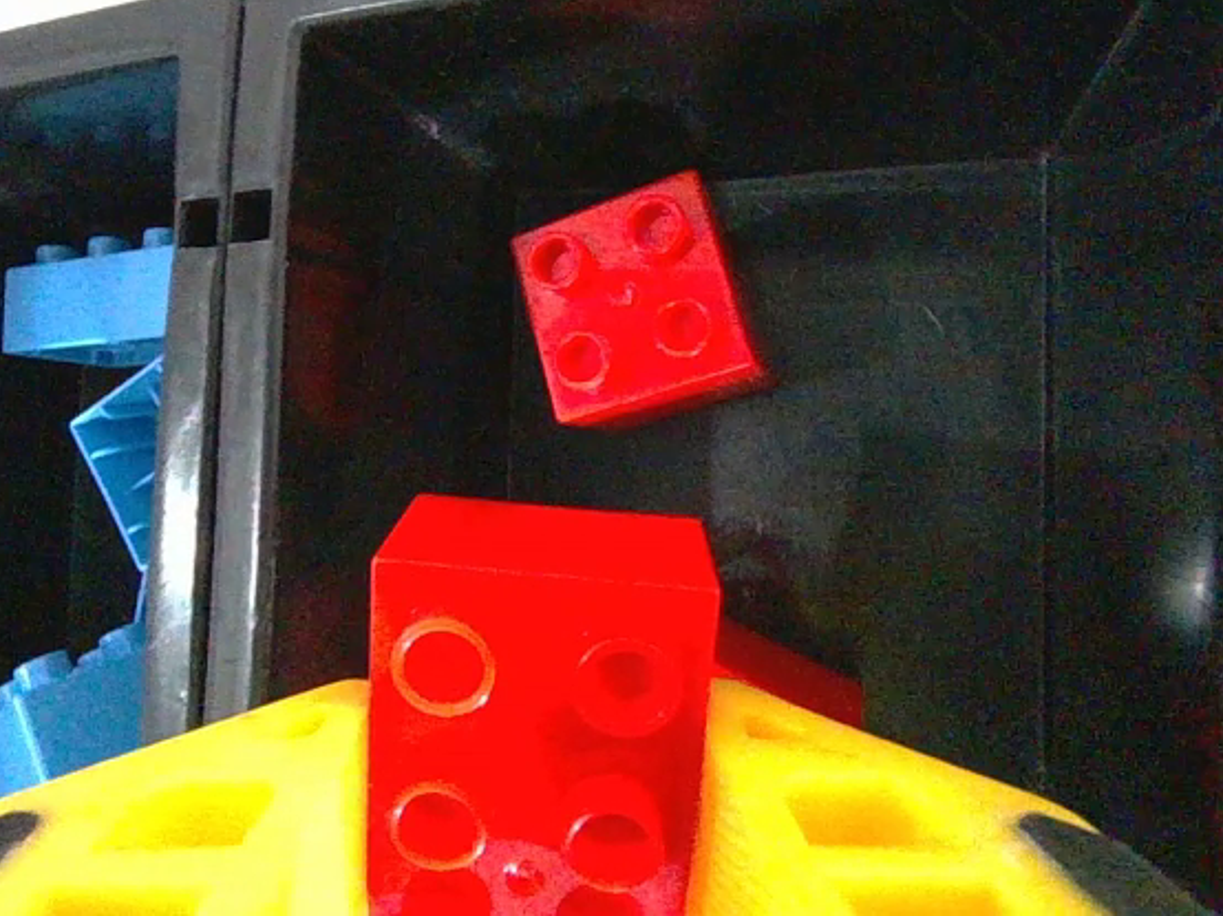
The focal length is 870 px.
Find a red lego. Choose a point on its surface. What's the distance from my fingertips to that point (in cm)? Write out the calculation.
Where the fingertips would meet: pixel (530, 728), depth ≈ 9.3 cm
Red lego: pixel (537, 718), depth ≈ 7.7 cm
Ahead = object depth - fingertip depth = 7.7 - 9.3 = -1.6 cm
Right of the fingertips ≈ 0.1 cm
Down from the fingertips ≈ -0.7 cm
Distance = √(ahead² + right² + down²) = √((-1.6)² + 0.1² + (-0.7)²) = 1.7 cm
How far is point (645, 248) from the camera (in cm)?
12.9
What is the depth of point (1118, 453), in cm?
11.3
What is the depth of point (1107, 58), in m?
0.110
